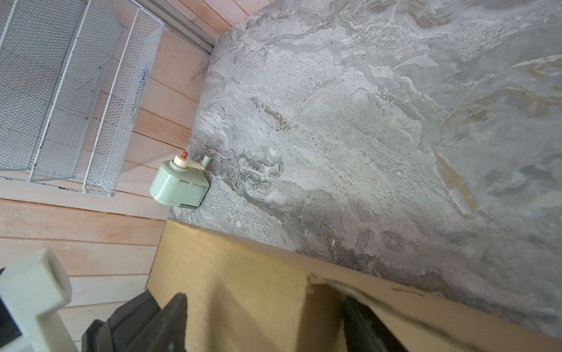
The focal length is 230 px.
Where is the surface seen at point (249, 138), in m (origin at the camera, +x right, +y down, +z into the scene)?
(-0.054, -0.058, 0.378)

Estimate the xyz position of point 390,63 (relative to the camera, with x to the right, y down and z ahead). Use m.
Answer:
(0.112, -0.109, 0.246)

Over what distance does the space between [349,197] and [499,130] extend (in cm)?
12.1

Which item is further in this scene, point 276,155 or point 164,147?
point 164,147

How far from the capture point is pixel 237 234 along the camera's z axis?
346mm

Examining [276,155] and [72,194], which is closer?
[276,155]

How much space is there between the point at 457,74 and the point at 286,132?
7.35 inches

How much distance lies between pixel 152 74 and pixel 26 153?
28.8 centimetres

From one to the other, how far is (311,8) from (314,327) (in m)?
0.395

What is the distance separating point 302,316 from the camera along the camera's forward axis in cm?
6.6

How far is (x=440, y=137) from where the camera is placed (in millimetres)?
203

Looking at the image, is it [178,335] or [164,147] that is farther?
[164,147]

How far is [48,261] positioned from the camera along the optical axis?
124 mm

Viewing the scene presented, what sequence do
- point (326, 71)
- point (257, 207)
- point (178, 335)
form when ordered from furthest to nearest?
point (257, 207), point (326, 71), point (178, 335)

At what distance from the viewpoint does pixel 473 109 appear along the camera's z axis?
7.57 inches

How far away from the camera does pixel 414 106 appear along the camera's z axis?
22.1 centimetres

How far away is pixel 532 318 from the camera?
15.1 centimetres

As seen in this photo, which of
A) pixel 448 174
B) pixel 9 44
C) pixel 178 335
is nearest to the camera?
pixel 178 335

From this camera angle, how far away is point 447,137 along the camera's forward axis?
199mm

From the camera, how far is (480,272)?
0.169 m

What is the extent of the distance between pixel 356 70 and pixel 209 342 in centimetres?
27.6

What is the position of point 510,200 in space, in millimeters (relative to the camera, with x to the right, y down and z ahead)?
(154, 15, 168)

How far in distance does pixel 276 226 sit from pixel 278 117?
14.9cm
